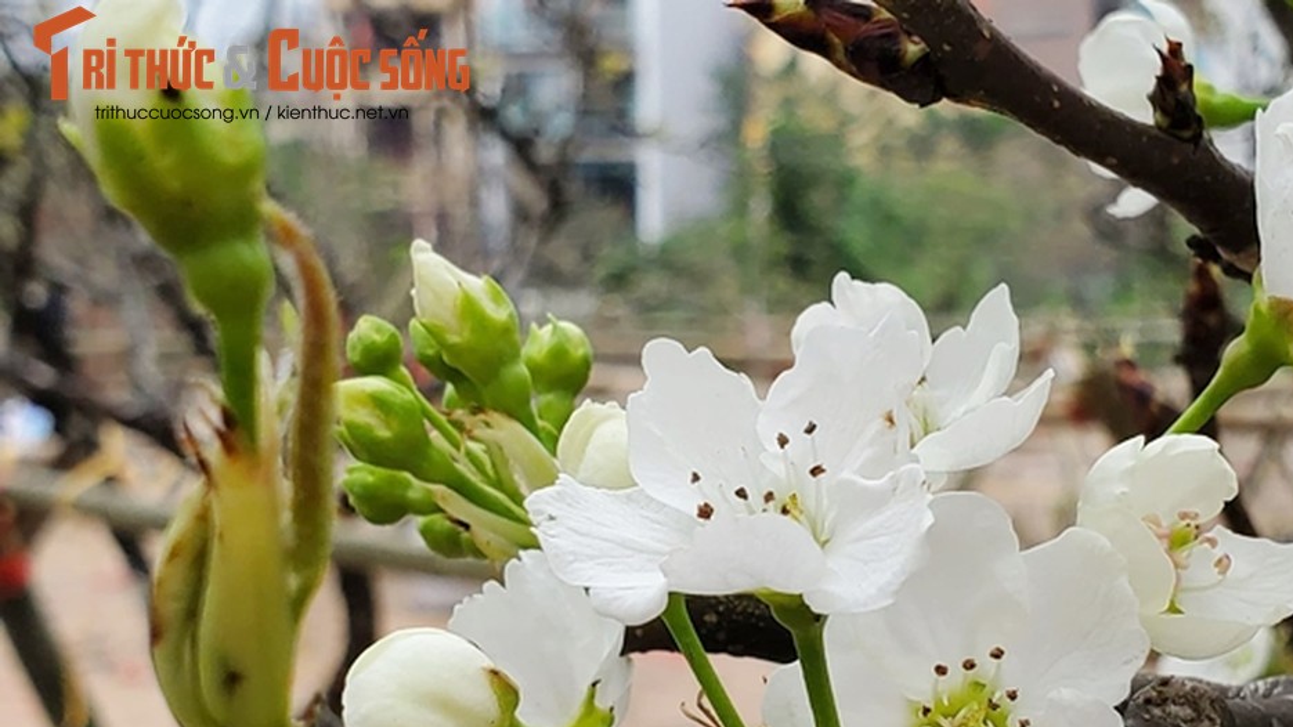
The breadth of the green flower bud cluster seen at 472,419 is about 0.023 metres.
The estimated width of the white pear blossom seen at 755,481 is 0.032 metres.
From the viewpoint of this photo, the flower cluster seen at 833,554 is 0.206 metres away.
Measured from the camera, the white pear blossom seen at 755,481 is 0.221 metres away.
